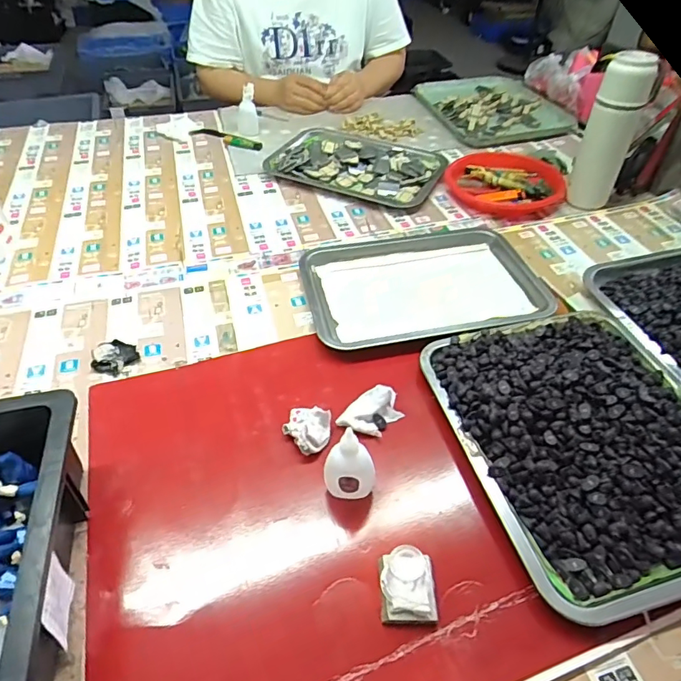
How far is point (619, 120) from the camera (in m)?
0.739
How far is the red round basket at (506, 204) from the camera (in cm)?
88.5
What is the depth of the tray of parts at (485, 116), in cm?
112.0
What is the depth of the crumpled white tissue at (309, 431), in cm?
50.4
